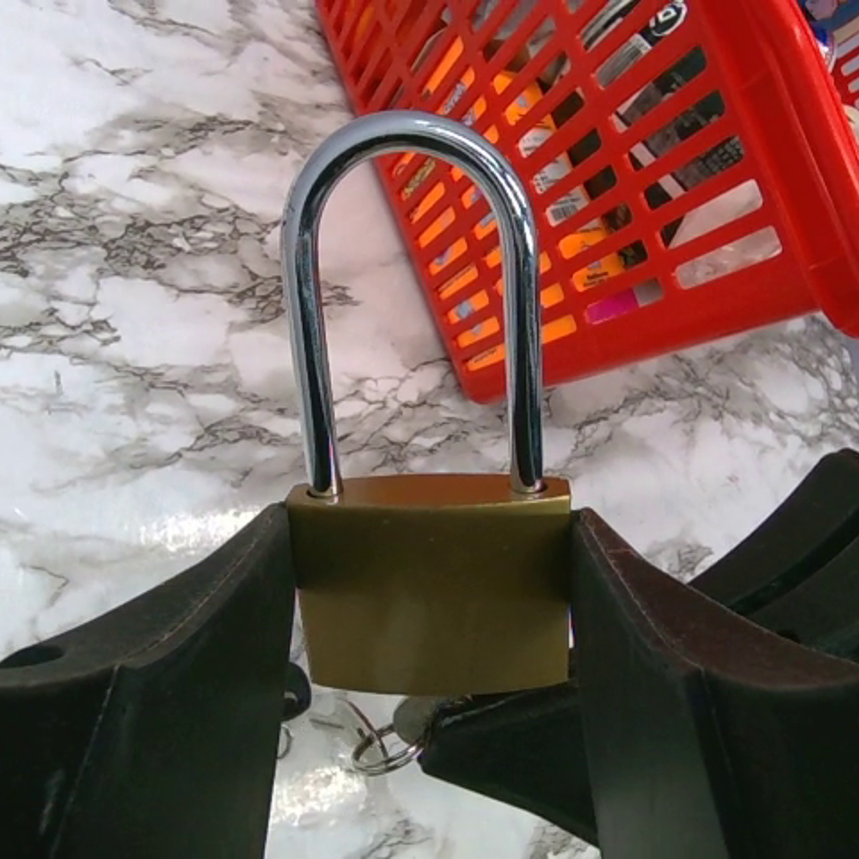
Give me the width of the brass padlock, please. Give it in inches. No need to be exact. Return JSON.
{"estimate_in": 2}

